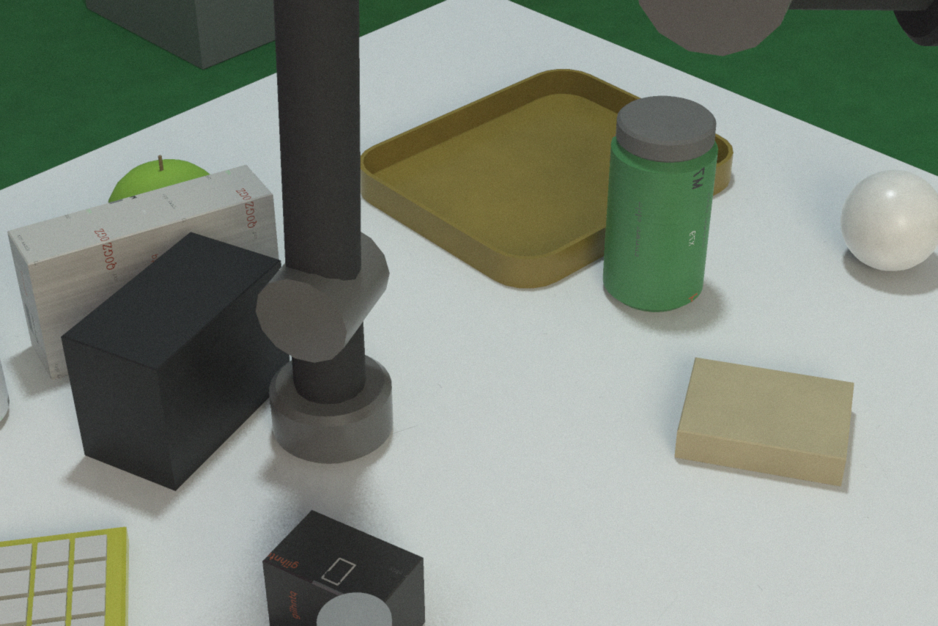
From the lens, the tray seen at x=512, y=177 is about 43.6 in away.
As far as I can tell, the ball seen at x=891, y=220 is 38.2 in from the camera.
Of the point at x=10, y=267 and the box seen at x=339, y=569, the one farther from the camera is the point at x=10, y=267.
The point at x=58, y=364 is at a depth of 36.1 in.
Along the camera's viewing axis, the point at x=30, y=274 is 34.4 in out.
Along the camera's viewing axis, the point at x=302, y=538 is 29.3 in out.
The direct distance between the ball seen at x=891, y=220 and the tray seen at x=512, y=177 works out to 10.9 in.
Seen from the camera, the point at x=259, y=424 lies at a depth of 34.9 in.
